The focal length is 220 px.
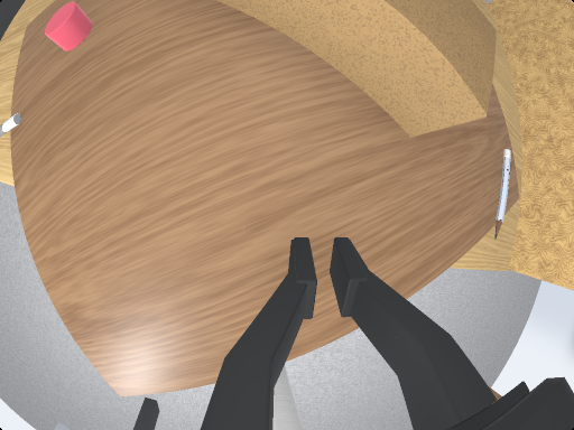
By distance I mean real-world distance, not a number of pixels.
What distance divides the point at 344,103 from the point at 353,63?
0.027 meters

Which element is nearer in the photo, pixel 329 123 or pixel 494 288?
pixel 329 123

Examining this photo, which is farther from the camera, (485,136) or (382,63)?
(485,136)

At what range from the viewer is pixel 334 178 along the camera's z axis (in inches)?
5.05

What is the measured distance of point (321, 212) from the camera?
12.9 centimetres

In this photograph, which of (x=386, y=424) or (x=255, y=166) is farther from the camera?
(x=386, y=424)

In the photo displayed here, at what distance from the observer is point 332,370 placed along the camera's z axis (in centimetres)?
100.4

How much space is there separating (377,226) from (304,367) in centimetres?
114.8

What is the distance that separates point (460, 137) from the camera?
14.7cm

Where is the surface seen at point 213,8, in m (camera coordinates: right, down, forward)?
(-0.051, -0.145, 0.101)

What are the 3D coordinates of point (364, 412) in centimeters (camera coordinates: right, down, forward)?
(58.7, 149.1, 112.9)

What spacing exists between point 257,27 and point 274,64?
0.034 metres

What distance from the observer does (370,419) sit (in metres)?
1.162

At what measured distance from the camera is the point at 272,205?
0.123m

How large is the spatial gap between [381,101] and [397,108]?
11mm

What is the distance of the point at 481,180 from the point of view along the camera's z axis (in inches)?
6.18

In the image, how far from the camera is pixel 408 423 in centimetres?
132.5
